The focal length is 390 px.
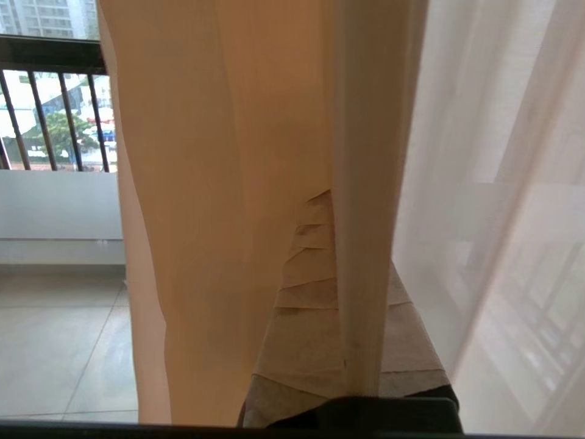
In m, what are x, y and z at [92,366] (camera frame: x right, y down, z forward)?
(-0.804, 0.596, 1.605)

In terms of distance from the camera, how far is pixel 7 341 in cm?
168.8

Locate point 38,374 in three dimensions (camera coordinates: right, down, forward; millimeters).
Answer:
(-999, 610, 1567)

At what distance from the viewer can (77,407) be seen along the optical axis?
1.46 m

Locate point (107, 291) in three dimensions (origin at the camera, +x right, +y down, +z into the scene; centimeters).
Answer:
(-90.4, 35.6, 195.6)

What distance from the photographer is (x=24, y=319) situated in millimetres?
1794

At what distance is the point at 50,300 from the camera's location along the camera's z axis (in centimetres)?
189.2

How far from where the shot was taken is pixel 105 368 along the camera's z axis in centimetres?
160.2

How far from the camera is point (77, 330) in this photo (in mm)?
1756

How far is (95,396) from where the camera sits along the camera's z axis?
58.99 inches

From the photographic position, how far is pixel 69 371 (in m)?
1.58

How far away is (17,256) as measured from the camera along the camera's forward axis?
78.86 inches
